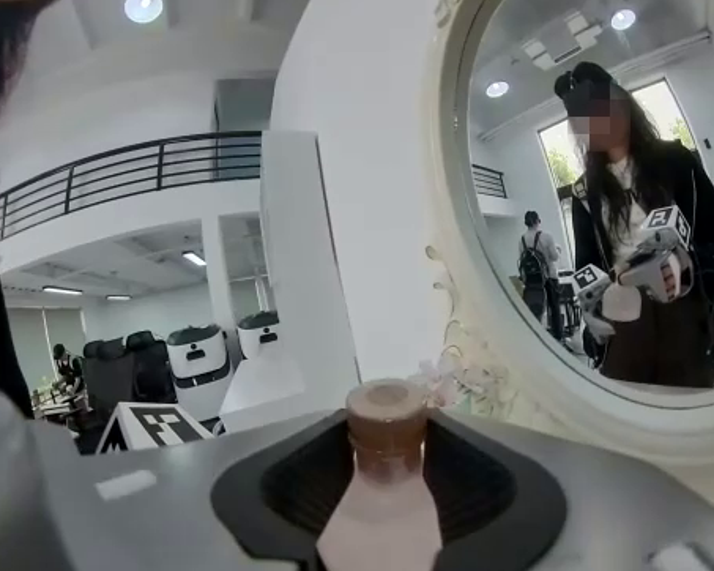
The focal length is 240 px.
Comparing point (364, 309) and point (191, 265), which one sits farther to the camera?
point (191, 265)

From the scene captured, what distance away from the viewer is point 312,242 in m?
1.001

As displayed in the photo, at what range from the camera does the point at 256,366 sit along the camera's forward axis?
1.538 metres

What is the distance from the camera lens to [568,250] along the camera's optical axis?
0.681 feet

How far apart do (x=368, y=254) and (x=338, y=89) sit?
0.602 m

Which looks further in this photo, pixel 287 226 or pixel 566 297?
pixel 287 226

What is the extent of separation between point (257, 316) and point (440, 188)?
7.384ft

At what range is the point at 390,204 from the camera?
51.6 centimetres

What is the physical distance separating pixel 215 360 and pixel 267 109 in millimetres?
3851

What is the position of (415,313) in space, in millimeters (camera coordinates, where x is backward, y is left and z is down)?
(-495, -124, 59)

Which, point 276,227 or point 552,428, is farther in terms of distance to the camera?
point 276,227

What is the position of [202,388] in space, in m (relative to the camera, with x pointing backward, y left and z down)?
(-1.893, 1.413, 0.910)

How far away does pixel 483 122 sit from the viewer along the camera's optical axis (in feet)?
0.874

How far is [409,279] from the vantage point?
0.496 m

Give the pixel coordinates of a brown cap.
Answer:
[385, 426]

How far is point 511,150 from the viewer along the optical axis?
24.4 cm

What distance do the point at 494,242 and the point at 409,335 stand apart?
0.312m

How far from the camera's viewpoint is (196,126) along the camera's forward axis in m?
2.990

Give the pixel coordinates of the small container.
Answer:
(382, 522)
